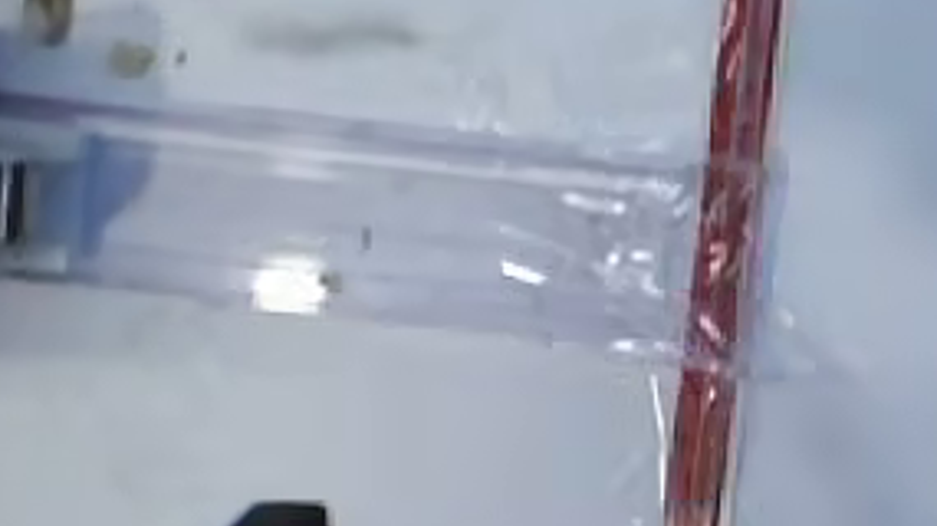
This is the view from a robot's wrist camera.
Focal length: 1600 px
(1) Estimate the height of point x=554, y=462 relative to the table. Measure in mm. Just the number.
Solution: 0
